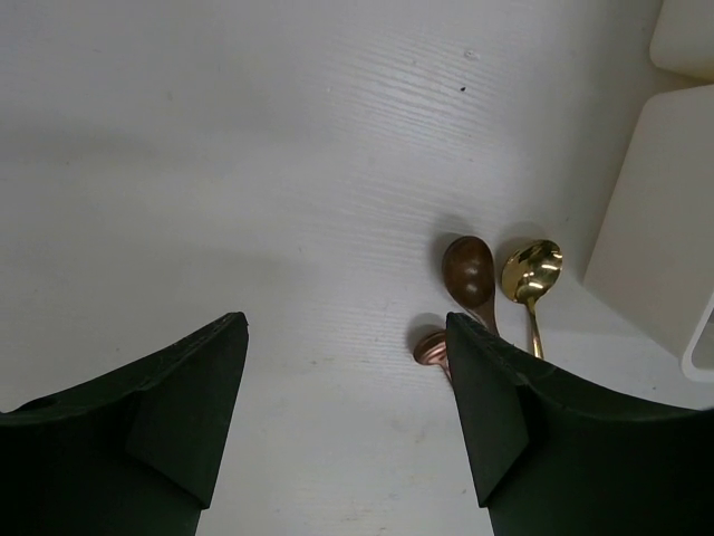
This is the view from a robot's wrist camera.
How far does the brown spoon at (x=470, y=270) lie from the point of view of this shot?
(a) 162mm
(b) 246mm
b
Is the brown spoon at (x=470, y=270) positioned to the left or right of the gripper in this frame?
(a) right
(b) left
a
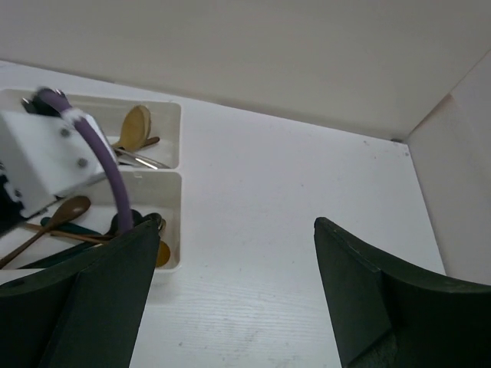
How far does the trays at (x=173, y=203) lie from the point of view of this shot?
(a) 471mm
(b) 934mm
a
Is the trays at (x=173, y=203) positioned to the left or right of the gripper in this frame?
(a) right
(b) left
b
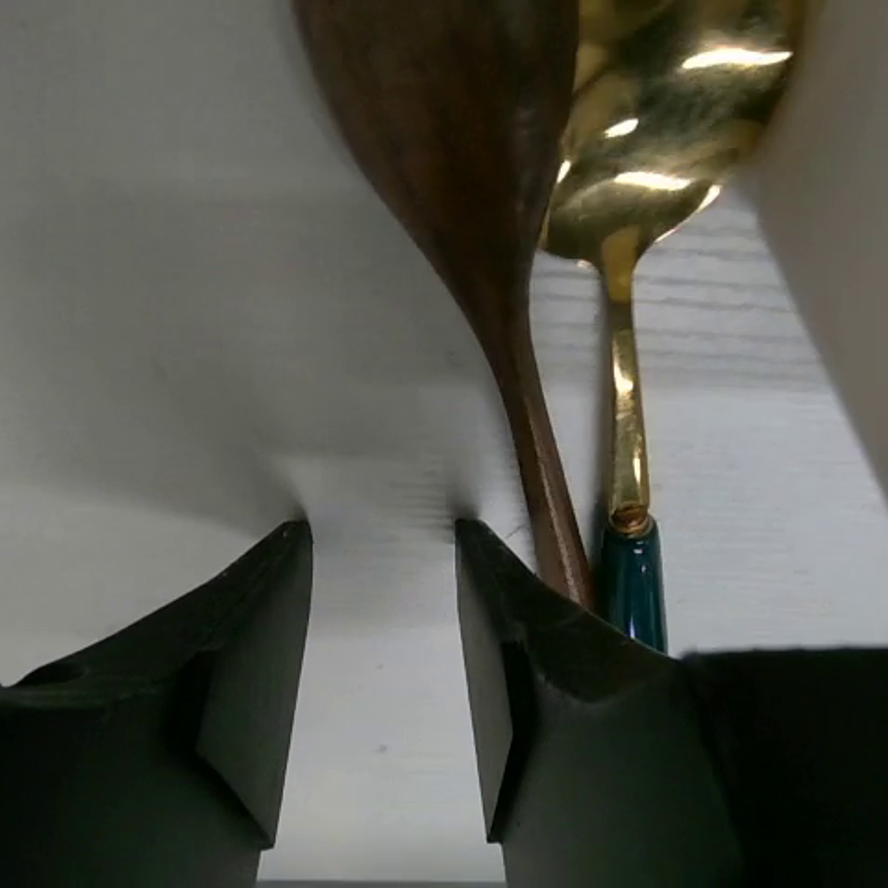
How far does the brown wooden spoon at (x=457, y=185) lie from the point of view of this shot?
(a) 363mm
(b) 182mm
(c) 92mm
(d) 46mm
c
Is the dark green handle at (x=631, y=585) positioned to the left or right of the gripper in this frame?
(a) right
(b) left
a
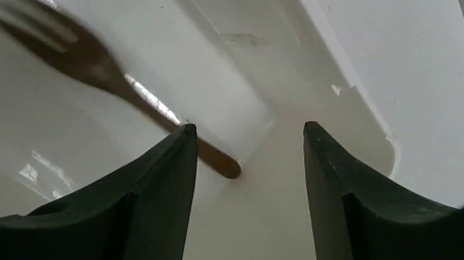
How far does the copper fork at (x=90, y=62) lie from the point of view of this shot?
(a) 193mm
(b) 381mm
a
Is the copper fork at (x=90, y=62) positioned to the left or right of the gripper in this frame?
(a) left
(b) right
a
